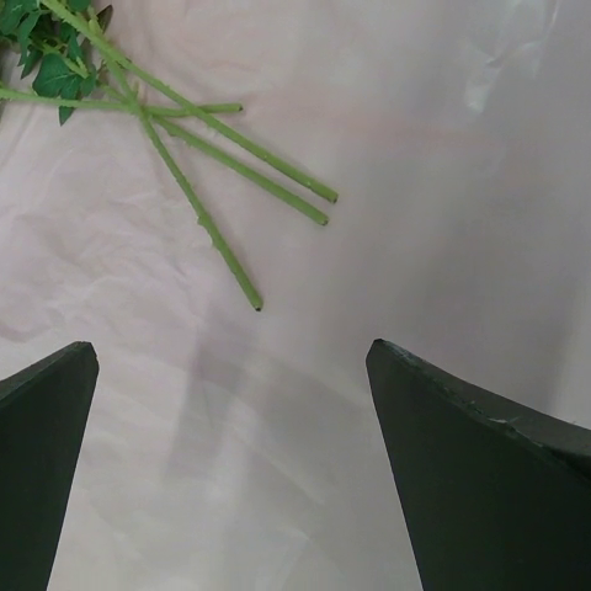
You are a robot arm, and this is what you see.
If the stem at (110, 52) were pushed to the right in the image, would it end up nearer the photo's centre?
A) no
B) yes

B

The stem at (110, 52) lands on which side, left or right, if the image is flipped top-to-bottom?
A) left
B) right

A

